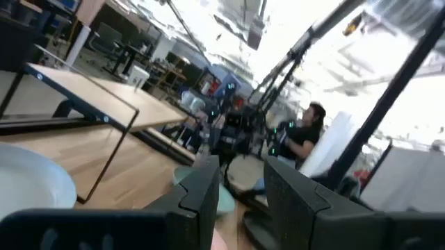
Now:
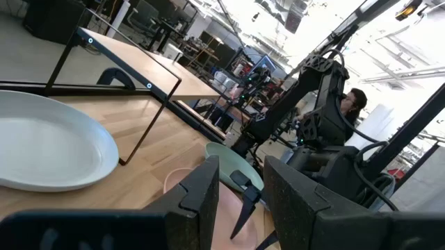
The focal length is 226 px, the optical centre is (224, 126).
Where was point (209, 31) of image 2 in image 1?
[175, 52]
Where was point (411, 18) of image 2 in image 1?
[355, 34]
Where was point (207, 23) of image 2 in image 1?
[172, 44]
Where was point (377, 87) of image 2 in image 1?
[336, 95]
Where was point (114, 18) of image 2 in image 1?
[73, 43]
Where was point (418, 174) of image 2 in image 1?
[380, 173]
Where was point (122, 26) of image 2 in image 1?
[84, 50]
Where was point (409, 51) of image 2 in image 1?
[357, 62]
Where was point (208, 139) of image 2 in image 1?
[177, 163]
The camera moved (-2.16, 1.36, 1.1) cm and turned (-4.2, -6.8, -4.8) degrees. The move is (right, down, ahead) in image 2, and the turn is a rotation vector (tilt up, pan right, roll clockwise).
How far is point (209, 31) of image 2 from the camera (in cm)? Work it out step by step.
Match in image 1: (175, 52)
Lens distortion: small
Corrected for the turn = (175, 52) rotated by (4.2, 6.8, 4.8) degrees = (209, 32)
Shift in y = 32 - 31 = 1 px, too small to triangulate
Depth by eye ≈ 439.7 cm
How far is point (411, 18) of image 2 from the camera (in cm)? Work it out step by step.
Match in image 1: (355, 34)
Lens distortion: small
Corrected for the turn = (355, 34) rotated by (4.2, 6.8, 4.8) degrees = (408, 19)
Shift in x = 408 - 411 = -3 px, too small to triangulate
Depth by eye ≈ 276.2 cm
